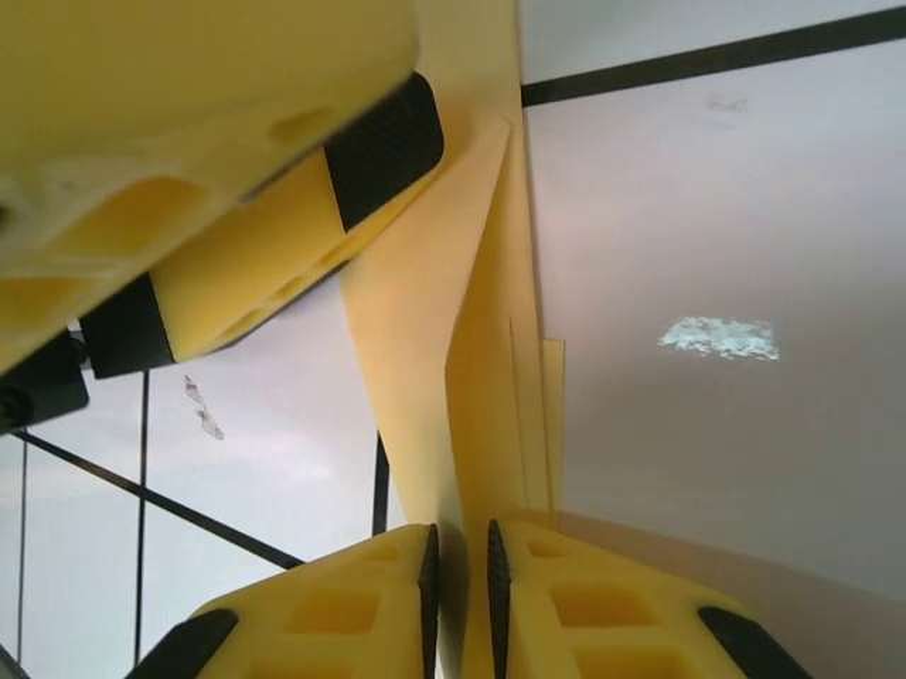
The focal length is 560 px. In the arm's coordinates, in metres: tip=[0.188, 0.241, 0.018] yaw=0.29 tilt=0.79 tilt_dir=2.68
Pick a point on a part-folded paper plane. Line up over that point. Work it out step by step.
Part-folded paper plane: pixel (442, 326)
Where the gripper would land: (479, 545)
Gap right in the image ≈ -0.006 m
Gap up in the image ≈ 0.038 m
Image right, in the arm's axes = (cos(yaw), sin(yaw)) = (cos(0.29), sin(0.29)) = (0.958, 0.286)
Image up, in the arm's axes = (-sin(yaw), cos(yaw)) = (-0.286, 0.958)
Move = gap right × image right + gap up × image up = -0.006 × (0.958, 0.286) + 0.038 × (-0.286, 0.958) = (-0.017, 0.035) m
New position = tip + move = (0.188, 0.241) + (-0.017, 0.035) = (0.171, 0.276) m
Distance to move = √((-0.017)² + 0.035²) = 0.039 m
Already lined up (within 0.02 m)? 0.039 ≥ 0.02, so no
